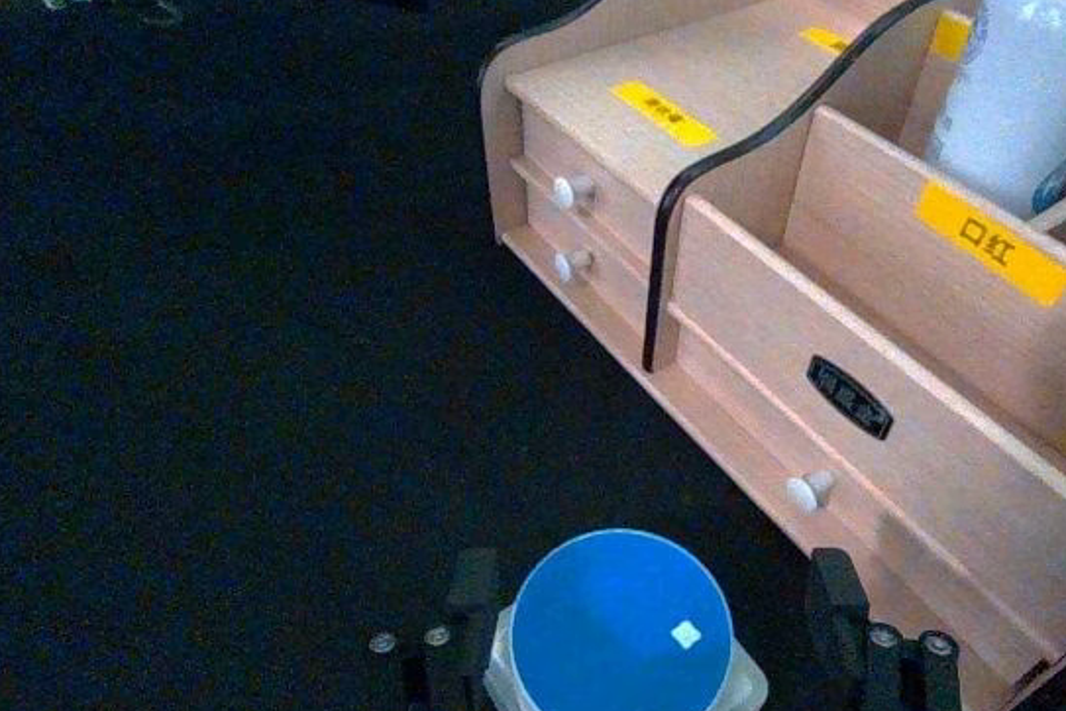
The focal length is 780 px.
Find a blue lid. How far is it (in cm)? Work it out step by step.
Pixel: (619, 613)
Edge pixels: (512, 640), (729, 622)
Apparent size = √((729 - 512)² + (640 - 622)²) = 218 px
Physical size ≈ 5.2 cm
Depth = focal length · physical size / apparent size = 780 · 5.2 / 218 = 18.6 cm
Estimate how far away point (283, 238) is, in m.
0.36
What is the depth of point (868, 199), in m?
0.26
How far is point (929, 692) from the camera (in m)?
0.12
